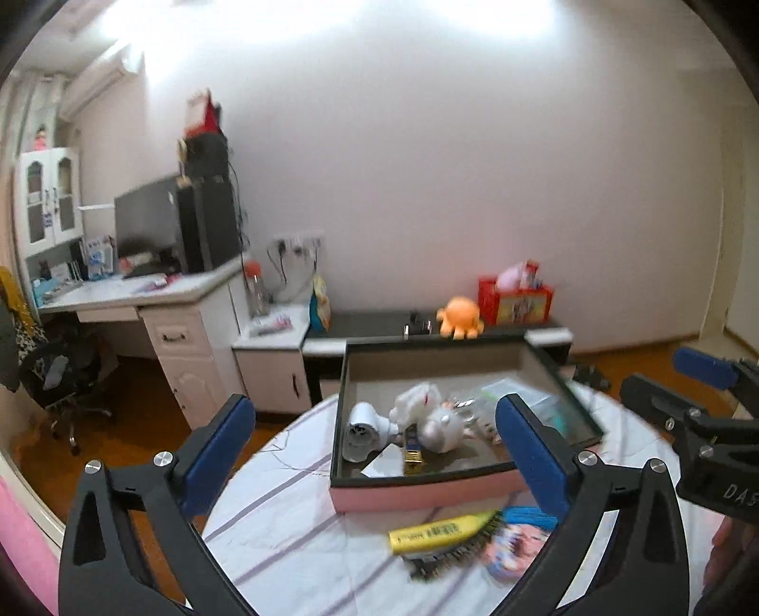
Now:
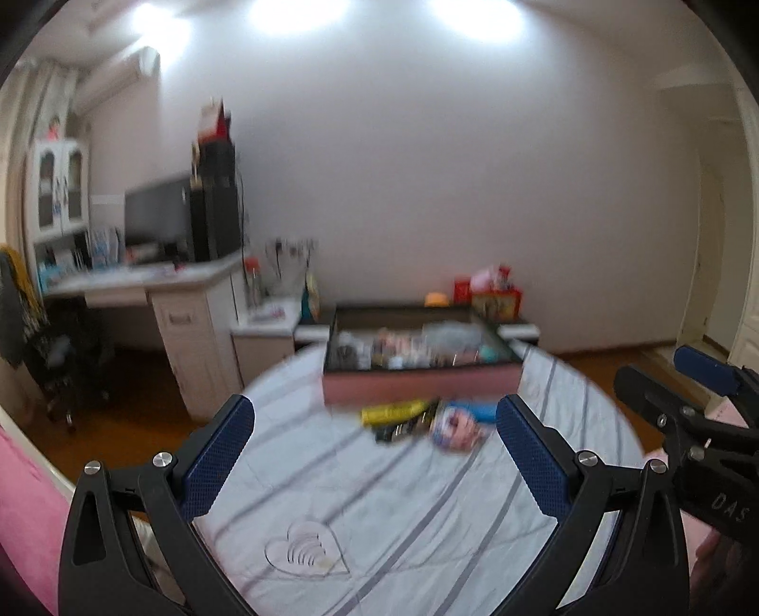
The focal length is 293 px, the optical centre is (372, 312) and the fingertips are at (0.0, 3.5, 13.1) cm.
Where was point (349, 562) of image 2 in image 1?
out of view
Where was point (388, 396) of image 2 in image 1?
[425, 506]
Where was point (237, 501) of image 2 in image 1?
out of view
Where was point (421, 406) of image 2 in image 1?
[474, 528]
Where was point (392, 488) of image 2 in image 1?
out of view
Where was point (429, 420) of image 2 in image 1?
[483, 540]
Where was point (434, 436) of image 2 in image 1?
[493, 566]
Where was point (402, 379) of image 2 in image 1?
[441, 488]
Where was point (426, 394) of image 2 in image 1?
[474, 500]
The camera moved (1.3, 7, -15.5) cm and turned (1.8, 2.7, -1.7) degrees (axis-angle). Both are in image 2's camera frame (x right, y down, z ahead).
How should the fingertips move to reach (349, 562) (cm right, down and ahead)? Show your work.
Same point in image 1: out of view, so can't triangulate
Depth by eye ≈ 16.9 cm
Right of the camera ≈ -1.8 cm
Down from the camera ≈ 20.0 cm
From the fingertips = (right, down, depth) − fingertips = (-1.8, 20.0, 16.9) − (0.0, 3.5, 13.1) = (-1.8, 16.5, 3.8) cm
Between the fingers? no
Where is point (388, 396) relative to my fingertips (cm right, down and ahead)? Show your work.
Same point in image 1: (425, 506)
Lens distortion: too large to triangulate
Depth by eye ≈ 36.7 cm
Right of the camera ≈ 2.2 cm
Down from the camera ≈ 11.0 cm
From the fingertips = (right, down, depth) − fingertips = (2.2, 11.0, 36.7) − (0.0, 3.5, 13.1) = (2.2, 7.5, 23.6) cm
Between the fingers? no
